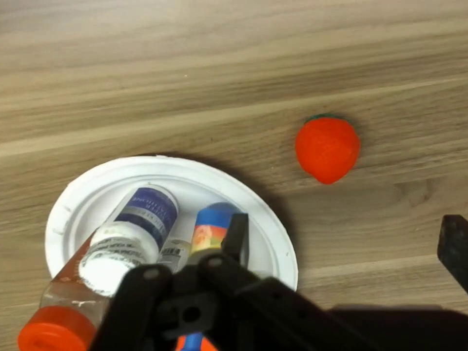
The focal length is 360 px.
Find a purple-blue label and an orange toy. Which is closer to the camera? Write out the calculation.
Purple-blue label: at (149, 211), depth ≈ 26.4 cm
Orange toy: at (327, 138), depth ≈ 23.6 cm
Compare the depths: 23.6 < 26.4
Closer: orange toy
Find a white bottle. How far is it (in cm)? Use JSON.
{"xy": [130, 238], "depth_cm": 23.7}
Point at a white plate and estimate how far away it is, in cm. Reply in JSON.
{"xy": [201, 185], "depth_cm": 27.9}
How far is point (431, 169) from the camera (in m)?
0.285
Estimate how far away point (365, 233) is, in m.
0.313
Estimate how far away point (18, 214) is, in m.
0.314
